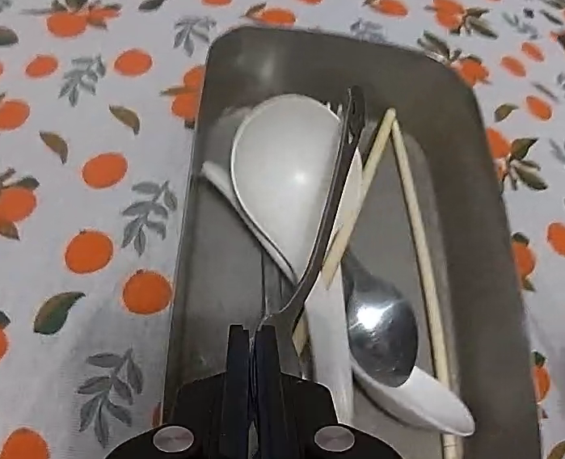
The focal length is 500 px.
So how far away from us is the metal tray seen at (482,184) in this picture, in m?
Maybe 0.198 m.
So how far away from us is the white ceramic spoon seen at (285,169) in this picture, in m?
Maybe 0.200 m.
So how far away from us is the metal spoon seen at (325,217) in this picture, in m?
Maybe 0.197 m.
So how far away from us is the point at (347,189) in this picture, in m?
Maybe 0.205 m.
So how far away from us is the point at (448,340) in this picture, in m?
Maybe 0.208 m.
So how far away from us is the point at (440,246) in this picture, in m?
Maybe 0.229 m.
